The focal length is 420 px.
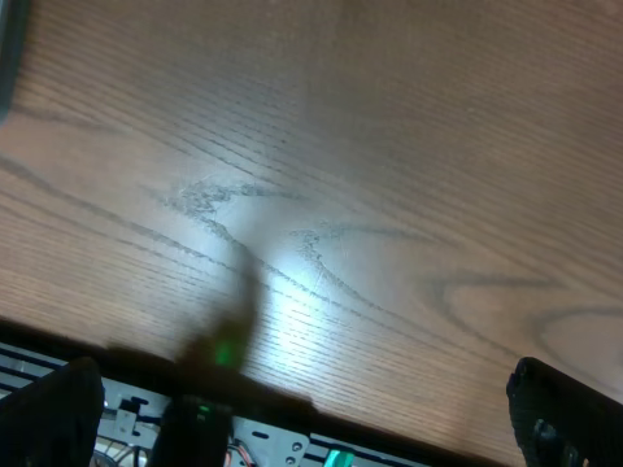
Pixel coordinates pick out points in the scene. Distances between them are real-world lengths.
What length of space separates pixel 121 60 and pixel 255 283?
0.634 ft

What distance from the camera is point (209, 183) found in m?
0.319

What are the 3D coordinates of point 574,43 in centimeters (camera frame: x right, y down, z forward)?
(17.2, -12.5, 27.8)

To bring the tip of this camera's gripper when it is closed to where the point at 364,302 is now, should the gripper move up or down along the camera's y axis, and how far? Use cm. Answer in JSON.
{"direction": "down", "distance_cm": 2.4}

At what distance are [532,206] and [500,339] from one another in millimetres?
121

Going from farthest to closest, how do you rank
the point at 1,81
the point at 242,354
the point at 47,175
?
the point at 242,354 > the point at 47,175 > the point at 1,81

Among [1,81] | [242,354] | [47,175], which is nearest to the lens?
[1,81]

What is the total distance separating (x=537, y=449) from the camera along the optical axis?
8.2 centimetres

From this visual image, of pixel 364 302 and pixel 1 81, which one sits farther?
pixel 364 302

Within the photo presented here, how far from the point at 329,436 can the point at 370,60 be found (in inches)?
12.95

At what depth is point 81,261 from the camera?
34.7 cm

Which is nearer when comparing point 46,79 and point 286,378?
point 46,79

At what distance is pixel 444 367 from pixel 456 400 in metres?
0.041

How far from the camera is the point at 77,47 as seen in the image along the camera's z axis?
0.283m

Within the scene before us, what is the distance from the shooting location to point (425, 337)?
36.8cm

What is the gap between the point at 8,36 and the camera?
0.262 metres

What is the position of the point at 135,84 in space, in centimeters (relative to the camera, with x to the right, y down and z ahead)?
(-12.4, -10.4, 29.2)

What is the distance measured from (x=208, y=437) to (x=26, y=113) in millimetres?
298

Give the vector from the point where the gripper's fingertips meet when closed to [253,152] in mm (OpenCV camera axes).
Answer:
(-39, -94, 214)

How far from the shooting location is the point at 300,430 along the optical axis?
1.271 feet

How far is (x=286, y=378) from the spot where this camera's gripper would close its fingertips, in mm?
311

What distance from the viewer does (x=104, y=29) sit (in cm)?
27.9

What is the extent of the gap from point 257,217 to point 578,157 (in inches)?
9.42

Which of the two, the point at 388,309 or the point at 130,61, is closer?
the point at 130,61

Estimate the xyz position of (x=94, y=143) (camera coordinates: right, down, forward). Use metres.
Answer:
(-0.162, -0.067, 0.308)

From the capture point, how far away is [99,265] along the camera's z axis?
348 mm

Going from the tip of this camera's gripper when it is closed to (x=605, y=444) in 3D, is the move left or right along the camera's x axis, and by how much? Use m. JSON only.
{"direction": "right", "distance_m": 0.047}
